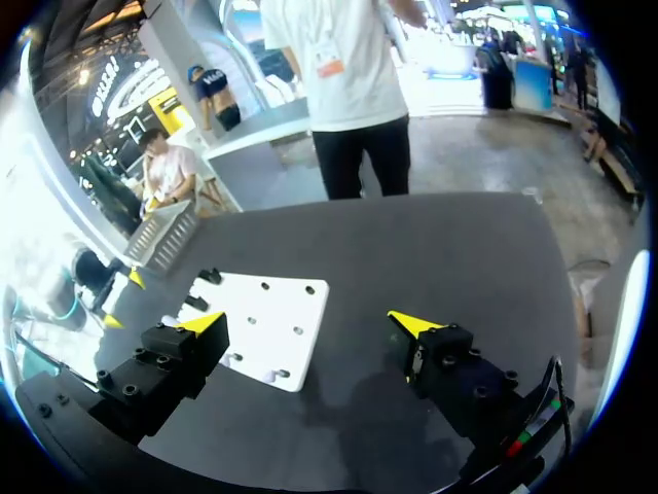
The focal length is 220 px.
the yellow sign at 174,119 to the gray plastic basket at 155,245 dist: 5.756 m
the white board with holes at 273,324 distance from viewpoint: 0.286 m
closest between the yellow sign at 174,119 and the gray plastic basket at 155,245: the gray plastic basket
